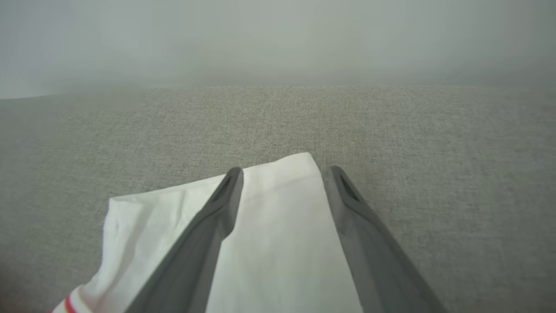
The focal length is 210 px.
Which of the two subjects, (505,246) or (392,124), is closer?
(505,246)

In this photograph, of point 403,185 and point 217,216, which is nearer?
point 217,216

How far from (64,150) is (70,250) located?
3.25 inches

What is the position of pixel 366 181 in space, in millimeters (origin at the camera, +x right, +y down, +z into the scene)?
(47, 14, 114)

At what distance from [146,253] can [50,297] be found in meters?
0.06

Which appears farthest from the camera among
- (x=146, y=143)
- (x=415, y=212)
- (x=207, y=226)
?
(x=146, y=143)

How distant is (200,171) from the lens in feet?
0.41

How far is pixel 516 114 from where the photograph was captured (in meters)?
0.12

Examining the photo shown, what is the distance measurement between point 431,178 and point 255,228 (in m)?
0.10

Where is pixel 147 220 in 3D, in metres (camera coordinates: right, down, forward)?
(-0.070, 0.035, 0.113)

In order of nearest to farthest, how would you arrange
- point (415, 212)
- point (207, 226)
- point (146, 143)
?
1. point (207, 226)
2. point (415, 212)
3. point (146, 143)

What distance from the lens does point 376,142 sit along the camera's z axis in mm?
124

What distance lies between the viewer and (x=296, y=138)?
13.1cm

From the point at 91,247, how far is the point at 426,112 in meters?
0.21

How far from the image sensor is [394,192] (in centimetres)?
11.0

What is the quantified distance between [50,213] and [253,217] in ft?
0.43

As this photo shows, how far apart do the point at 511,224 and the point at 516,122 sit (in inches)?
2.53

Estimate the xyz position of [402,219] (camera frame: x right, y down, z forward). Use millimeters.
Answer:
(60, 31, 103)

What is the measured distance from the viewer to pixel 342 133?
130mm

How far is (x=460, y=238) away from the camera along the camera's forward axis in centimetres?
9.7

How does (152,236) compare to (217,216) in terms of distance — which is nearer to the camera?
(217,216)

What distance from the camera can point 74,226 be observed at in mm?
119

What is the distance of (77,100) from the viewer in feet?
0.60
